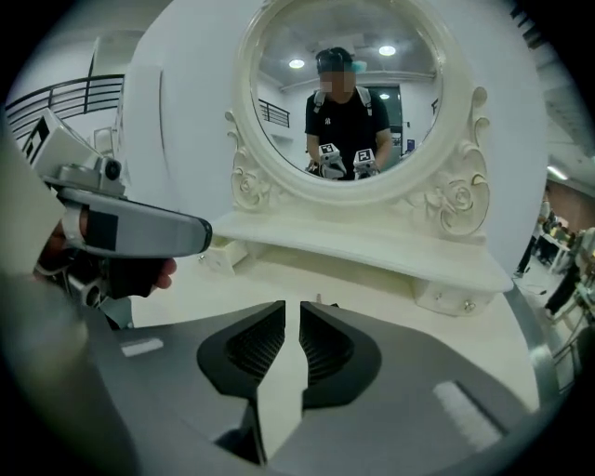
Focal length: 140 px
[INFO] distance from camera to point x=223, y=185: 19.9 inches.
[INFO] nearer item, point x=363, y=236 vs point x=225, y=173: Point x=363, y=236.
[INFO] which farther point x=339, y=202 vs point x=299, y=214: Point x=299, y=214.
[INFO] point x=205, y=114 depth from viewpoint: 15.7 inches.
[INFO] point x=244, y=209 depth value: 17.4 inches.
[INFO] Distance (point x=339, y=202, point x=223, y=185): 17.9 inches.
